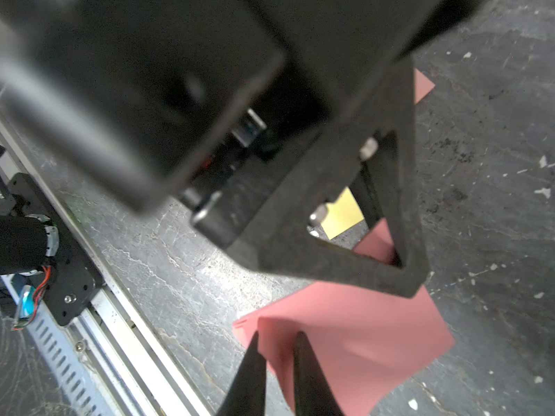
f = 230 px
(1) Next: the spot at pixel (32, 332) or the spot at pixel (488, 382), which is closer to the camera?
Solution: spot at pixel (488, 382)
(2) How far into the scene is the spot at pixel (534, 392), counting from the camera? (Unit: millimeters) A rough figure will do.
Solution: 183
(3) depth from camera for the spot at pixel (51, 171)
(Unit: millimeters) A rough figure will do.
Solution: 323
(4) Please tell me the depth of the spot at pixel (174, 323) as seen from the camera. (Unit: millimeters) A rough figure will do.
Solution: 261
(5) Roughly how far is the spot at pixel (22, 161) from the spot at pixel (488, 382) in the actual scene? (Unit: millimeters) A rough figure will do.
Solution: 588
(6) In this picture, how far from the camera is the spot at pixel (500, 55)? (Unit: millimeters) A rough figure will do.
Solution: 211
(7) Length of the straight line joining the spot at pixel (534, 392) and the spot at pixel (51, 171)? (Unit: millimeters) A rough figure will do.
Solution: 562
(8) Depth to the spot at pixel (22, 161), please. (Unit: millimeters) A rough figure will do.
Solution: 335
